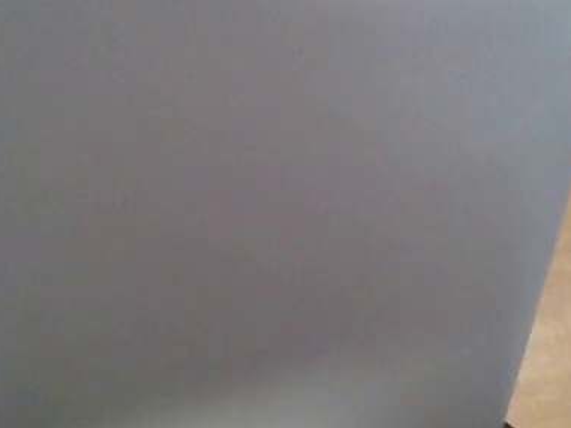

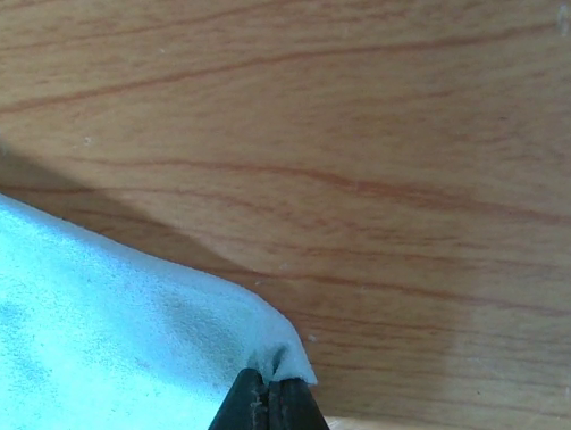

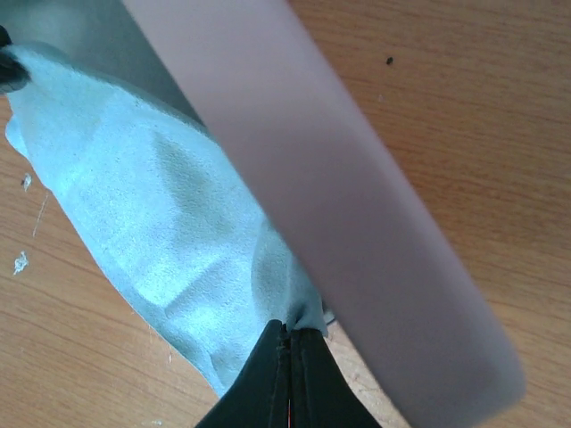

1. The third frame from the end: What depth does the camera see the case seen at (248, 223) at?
2.5 inches.
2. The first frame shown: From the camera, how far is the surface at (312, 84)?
Close to 2.3 inches.
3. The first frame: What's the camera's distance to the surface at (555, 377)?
Somewhere near 7.0 inches.
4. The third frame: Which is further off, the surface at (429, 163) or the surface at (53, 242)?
I'd go with the surface at (53, 242).
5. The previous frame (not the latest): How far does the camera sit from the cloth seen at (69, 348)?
Maybe 3.9 inches.
